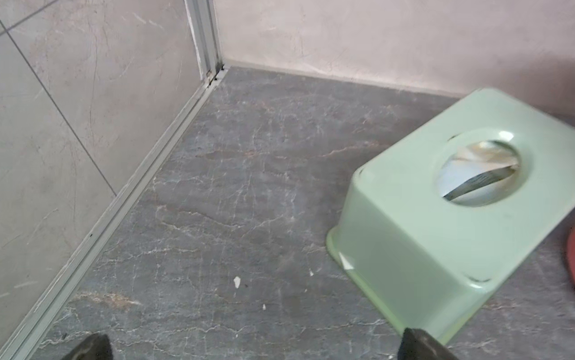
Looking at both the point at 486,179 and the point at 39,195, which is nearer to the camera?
the point at 486,179

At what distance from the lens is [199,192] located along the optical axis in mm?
347

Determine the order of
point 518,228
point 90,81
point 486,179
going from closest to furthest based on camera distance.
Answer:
1. point 518,228
2. point 486,179
3. point 90,81

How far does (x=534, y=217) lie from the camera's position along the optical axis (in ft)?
0.690

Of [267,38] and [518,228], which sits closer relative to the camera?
[518,228]

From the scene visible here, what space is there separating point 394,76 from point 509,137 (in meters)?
0.249

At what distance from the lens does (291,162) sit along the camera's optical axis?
1.233ft

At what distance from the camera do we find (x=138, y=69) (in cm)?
38.2

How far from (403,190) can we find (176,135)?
1.028 feet

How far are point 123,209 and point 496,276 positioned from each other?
0.344 metres

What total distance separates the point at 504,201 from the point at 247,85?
365mm

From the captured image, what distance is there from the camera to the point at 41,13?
25.3 centimetres

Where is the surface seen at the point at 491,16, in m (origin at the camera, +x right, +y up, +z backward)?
(0.248, 0.187, -0.403)

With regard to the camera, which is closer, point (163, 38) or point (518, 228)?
point (518, 228)

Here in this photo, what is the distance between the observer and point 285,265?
0.293 metres

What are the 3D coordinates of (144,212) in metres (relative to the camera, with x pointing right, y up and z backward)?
(-0.166, -0.036, -0.330)

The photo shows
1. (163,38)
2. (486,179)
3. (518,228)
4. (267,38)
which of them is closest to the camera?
(518,228)

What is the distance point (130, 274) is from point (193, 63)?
35.0cm

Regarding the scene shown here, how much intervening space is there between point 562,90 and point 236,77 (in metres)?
0.447

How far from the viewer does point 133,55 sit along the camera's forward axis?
37.1 cm

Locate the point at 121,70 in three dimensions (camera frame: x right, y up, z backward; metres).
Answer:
(-0.208, 0.128, -0.355)

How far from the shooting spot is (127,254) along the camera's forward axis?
0.976ft

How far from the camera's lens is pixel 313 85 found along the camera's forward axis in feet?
1.537
